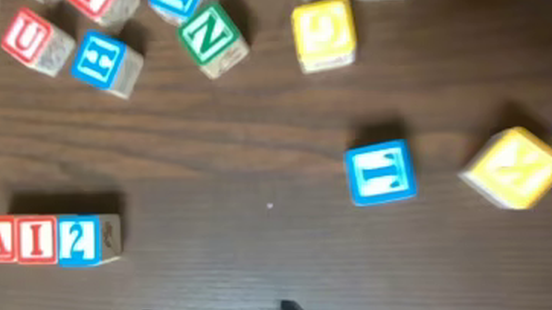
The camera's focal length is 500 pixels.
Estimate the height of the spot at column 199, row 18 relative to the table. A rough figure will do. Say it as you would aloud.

thirty-one millimetres

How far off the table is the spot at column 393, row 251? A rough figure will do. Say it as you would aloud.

zero millimetres

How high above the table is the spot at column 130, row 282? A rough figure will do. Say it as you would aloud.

zero millimetres

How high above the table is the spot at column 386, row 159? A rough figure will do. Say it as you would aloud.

thirty-one millimetres

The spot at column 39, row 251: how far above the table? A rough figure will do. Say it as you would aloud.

thirty millimetres

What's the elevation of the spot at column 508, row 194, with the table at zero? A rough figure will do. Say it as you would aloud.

thirty millimetres

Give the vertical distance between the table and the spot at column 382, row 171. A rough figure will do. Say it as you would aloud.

thirty-one millimetres

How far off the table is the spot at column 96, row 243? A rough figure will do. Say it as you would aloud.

thirty-one millimetres

